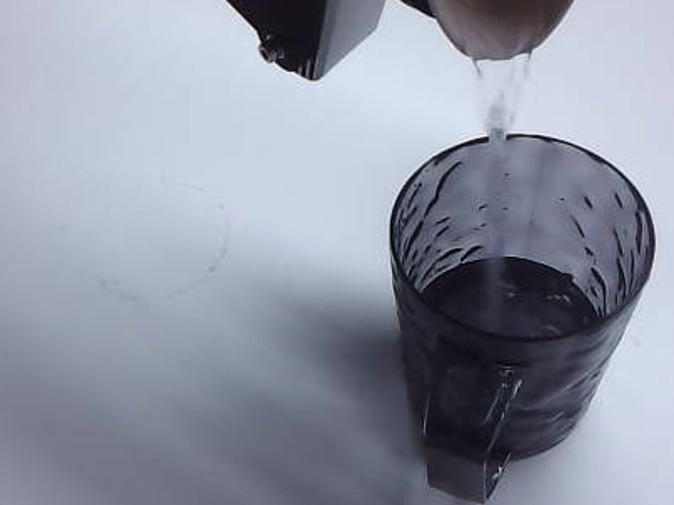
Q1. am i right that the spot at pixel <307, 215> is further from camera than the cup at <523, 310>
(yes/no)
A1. yes

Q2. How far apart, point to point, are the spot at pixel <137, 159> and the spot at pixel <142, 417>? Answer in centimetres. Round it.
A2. Close to 15 cm.

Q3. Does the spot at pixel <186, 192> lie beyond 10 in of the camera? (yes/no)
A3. yes

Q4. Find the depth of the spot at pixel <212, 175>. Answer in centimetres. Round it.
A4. I'd say 38 cm.

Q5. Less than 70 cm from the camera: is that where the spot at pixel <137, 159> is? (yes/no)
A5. yes

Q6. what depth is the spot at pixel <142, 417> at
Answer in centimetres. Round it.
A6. About 31 cm from the camera.

